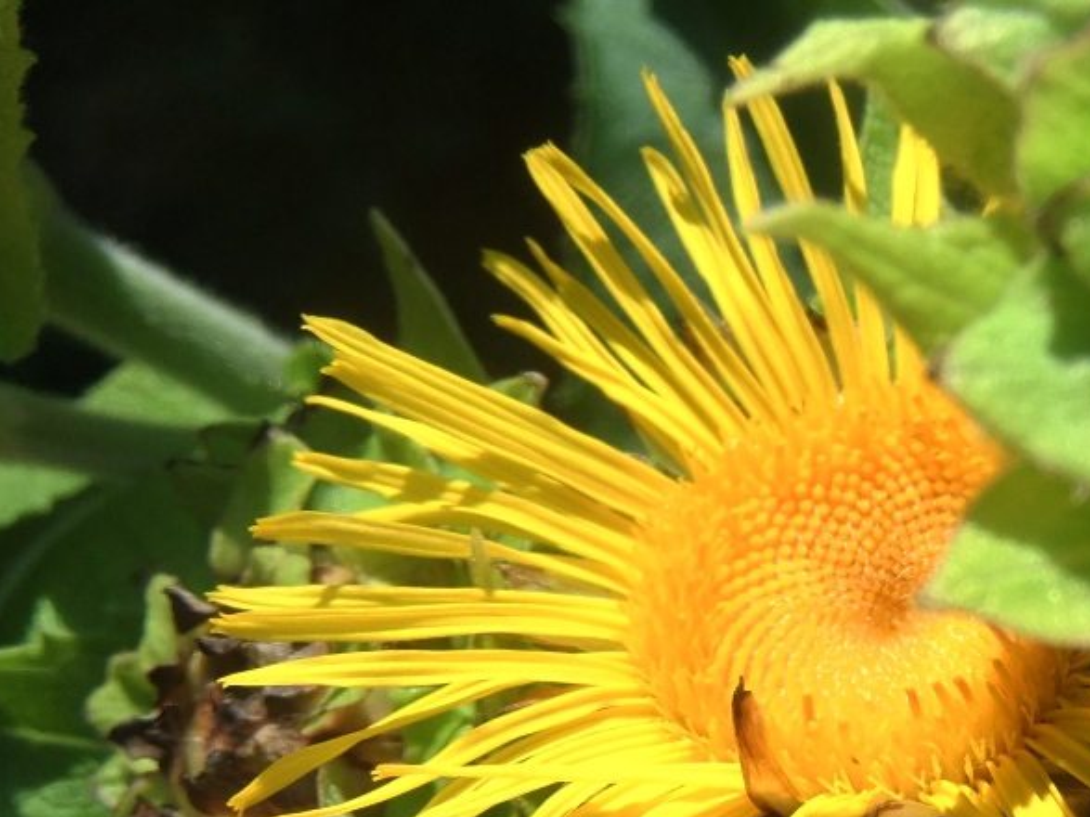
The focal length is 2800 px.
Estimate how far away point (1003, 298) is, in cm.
14.4
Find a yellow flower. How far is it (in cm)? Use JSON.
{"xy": [717, 634], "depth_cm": 19.9}
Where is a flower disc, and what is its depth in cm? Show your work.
Position in the image: (836, 600)
Endpoints: (736, 444), (959, 778)
Size in pixels = √((959 - 736)² + (778 - 444)²) = 402 px
Physical size ≈ 2.9 cm
Depth = focal length × physical size / size in pixels = 2800 × 2.9 / 402 = 20.2 cm
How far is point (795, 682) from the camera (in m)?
0.194
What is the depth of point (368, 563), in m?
0.201
